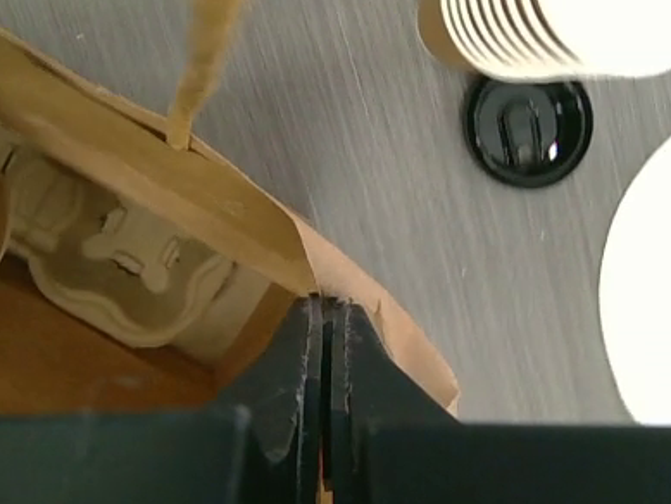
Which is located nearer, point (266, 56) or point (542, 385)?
point (266, 56)

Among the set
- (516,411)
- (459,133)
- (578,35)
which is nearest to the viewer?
(578,35)

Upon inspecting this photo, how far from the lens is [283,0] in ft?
1.375

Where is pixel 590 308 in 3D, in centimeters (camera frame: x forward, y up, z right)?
(49.7, -4.1, 18.9)

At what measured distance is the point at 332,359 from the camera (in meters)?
0.106

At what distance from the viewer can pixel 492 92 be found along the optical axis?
1.474 ft

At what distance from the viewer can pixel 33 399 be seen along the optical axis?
11.73 inches

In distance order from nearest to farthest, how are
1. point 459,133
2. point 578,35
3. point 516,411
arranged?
point 578,35 < point 459,133 < point 516,411

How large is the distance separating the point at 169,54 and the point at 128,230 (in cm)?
11.1

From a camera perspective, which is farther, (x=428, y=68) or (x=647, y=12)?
(x=428, y=68)

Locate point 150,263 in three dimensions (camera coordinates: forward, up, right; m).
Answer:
(0.420, -0.007, -0.114)

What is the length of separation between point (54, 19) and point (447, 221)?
27.9 cm

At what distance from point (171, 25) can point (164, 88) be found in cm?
3.9

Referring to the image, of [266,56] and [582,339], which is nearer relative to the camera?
[266,56]

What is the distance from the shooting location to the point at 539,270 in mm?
484

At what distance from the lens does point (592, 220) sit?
48.5 centimetres

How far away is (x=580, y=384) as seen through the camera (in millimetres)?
506

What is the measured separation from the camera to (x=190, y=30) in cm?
40.9

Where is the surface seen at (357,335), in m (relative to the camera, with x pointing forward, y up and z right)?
(0.117, -0.014, 0.004)

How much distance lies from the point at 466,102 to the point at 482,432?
1.440 feet

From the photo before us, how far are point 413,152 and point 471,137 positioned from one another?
41mm

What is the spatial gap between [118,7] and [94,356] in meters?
0.206

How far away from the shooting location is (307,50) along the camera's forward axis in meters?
0.427
